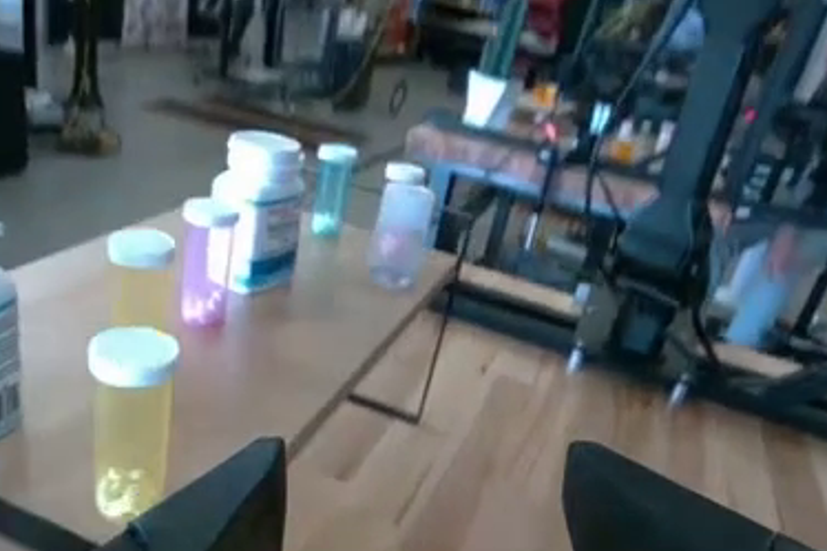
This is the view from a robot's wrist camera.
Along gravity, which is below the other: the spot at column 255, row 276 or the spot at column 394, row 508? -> spot at column 394, row 508
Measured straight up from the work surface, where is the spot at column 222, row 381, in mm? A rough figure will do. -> 149
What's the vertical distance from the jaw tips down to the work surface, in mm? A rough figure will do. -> 253
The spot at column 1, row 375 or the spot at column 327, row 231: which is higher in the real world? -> spot at column 1, row 375
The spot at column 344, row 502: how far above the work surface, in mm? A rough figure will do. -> 0
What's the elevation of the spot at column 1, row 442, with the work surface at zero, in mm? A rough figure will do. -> 149
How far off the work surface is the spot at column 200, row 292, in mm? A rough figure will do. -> 166
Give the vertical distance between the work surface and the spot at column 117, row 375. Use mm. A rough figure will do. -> 207
